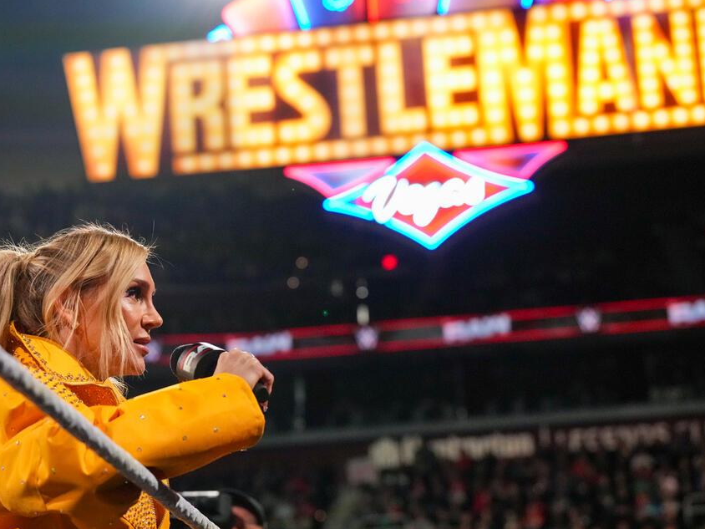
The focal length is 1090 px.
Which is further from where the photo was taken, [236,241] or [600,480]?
[236,241]

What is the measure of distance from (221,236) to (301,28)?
8.86 meters

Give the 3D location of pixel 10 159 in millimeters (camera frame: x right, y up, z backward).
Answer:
(-6784, 2089, -21455)

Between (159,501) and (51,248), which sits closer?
(159,501)

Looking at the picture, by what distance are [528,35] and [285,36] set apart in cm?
248

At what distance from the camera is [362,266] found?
19803mm

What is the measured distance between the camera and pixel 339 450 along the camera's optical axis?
1922 cm

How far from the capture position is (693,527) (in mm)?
12108

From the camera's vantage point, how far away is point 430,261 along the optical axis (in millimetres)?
20463

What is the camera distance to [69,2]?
14.9m

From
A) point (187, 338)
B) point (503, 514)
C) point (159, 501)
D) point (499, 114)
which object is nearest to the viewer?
point (159, 501)

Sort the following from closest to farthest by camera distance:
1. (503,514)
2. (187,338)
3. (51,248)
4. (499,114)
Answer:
(51,248), (499,114), (503,514), (187,338)

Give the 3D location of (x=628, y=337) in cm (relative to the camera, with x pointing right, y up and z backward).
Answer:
(458, -121, -1836)

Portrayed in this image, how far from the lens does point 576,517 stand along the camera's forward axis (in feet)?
44.8

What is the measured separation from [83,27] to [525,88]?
23.0 feet

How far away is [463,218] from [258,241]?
31.7 feet

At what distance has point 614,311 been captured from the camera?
57.0 ft

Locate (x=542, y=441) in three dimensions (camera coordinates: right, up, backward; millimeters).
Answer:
(3164, -2952, -18372)

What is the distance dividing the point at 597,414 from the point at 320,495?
15.6ft

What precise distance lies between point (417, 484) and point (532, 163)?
21.3 ft

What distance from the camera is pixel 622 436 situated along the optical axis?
61.1 ft

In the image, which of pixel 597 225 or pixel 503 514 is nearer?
pixel 503 514

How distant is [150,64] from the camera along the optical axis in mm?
11558
